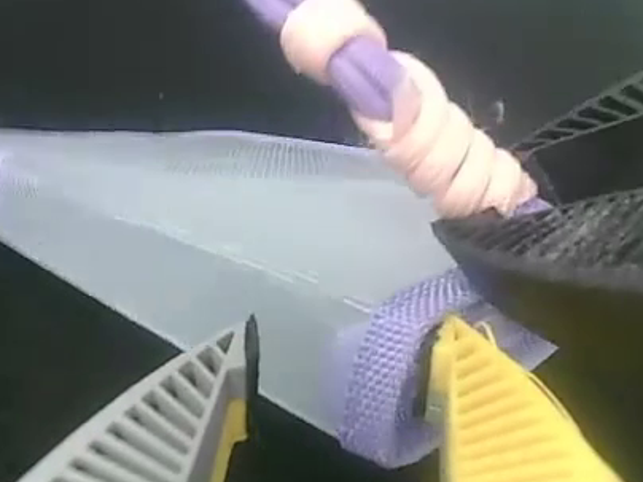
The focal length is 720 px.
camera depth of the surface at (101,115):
35.4 centimeters
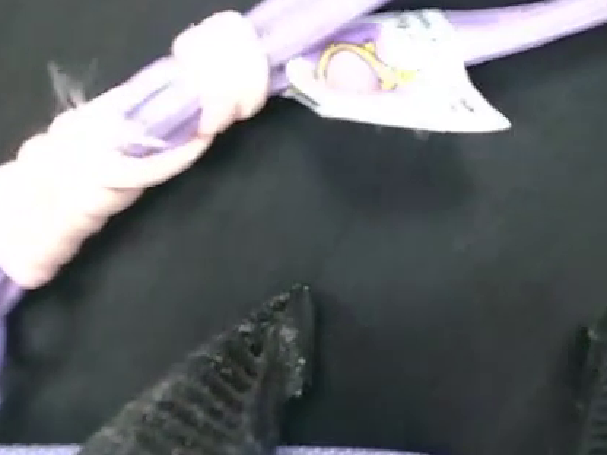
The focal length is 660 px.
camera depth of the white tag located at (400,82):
10.9 centimeters
